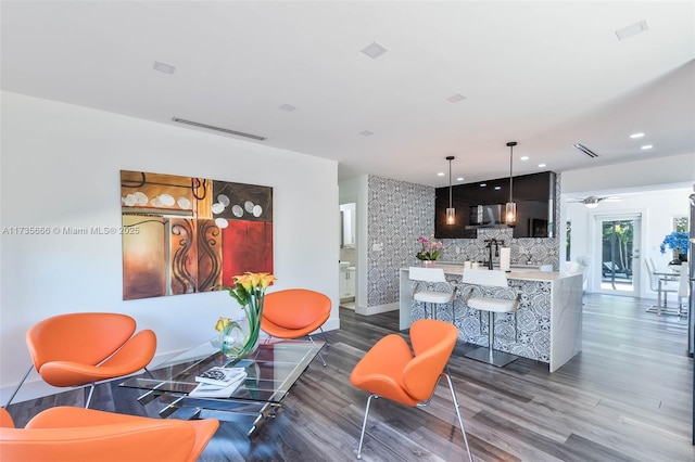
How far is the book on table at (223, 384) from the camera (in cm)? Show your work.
Opposite edges: (195, 377), (246, 377)
Real size ≈ 34.0 cm
Size in pixels = 246 - 195 = 51 px
Focal length ≈ 320 px
Depth = focal length * real size / size in pixels = 320 * 34.0 / 51 = 213.3 cm
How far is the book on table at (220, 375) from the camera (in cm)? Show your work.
Opposite edges: (196, 376), (245, 376)
Real size ≈ 35.1 cm
Size in pixels = 245 - 196 = 49 px
Depth = focal length * real size / size in pixels = 320 * 35.1 / 49 = 229.2 cm
